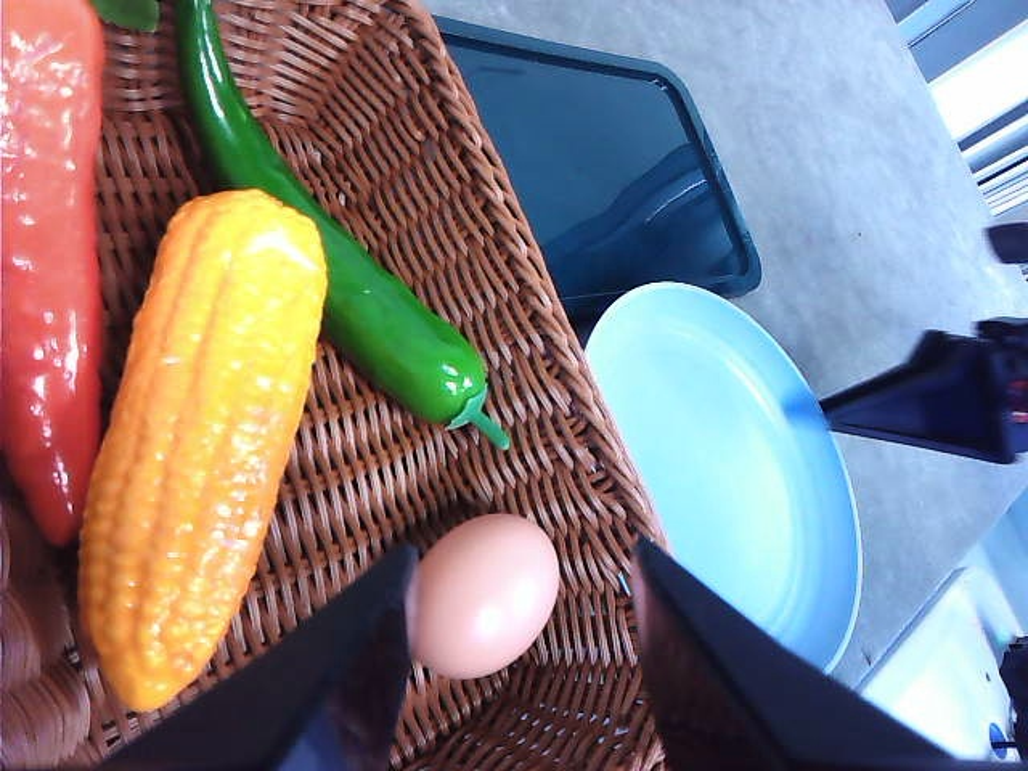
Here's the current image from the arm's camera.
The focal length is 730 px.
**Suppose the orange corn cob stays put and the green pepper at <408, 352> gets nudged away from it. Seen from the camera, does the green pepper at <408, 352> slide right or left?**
right

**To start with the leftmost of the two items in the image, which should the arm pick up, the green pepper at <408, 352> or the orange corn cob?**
the orange corn cob

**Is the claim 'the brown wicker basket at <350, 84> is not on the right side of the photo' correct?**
yes

